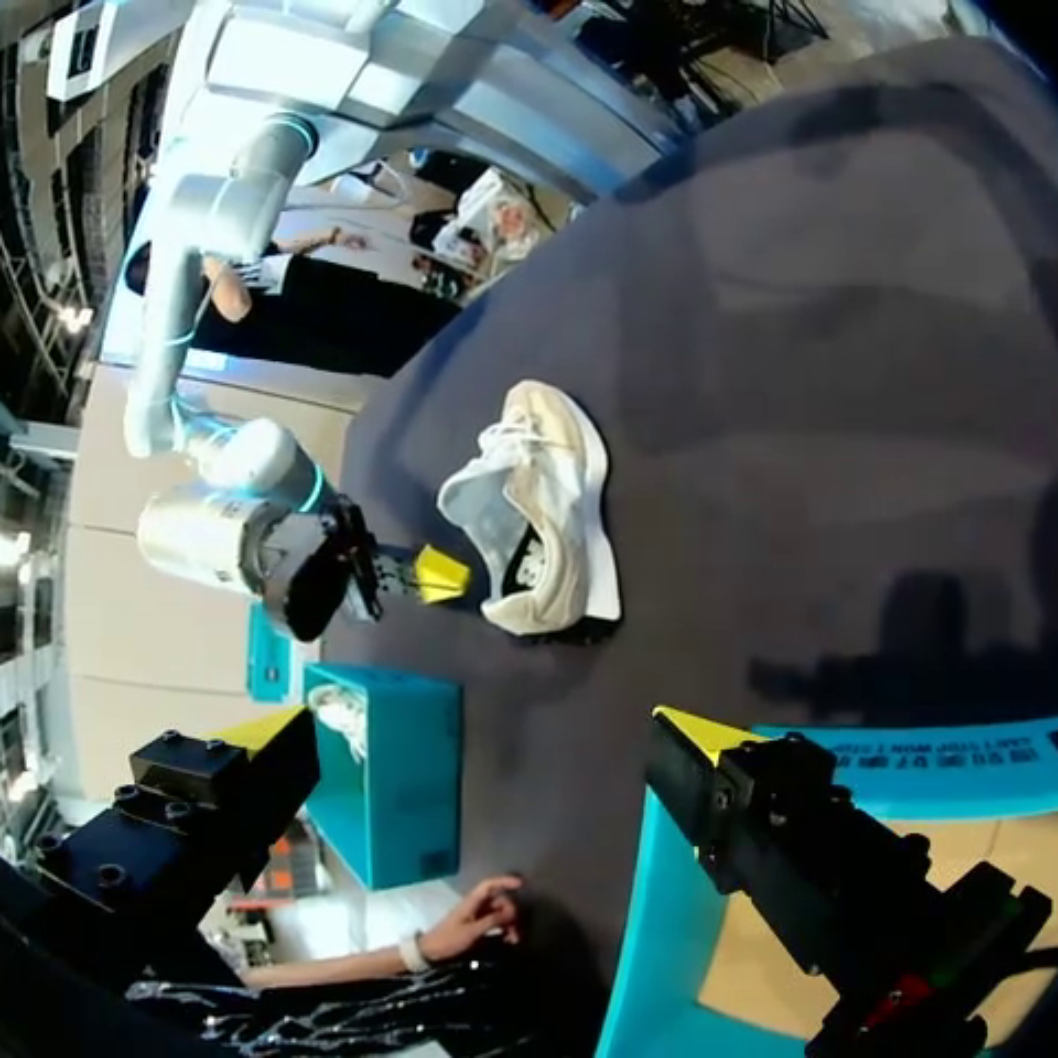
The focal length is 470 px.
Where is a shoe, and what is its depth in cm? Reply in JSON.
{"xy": [532, 508], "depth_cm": 40.2}
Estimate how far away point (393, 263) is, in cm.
263.5
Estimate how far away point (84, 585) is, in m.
1.690
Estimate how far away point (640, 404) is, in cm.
43.3
